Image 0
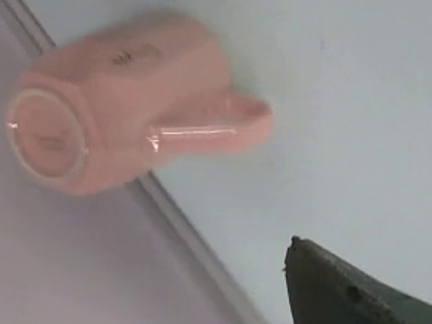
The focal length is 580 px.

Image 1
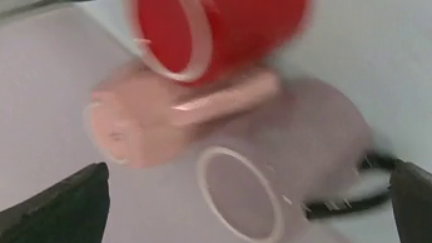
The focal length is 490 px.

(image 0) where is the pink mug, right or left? left
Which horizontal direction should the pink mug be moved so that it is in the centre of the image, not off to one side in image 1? left
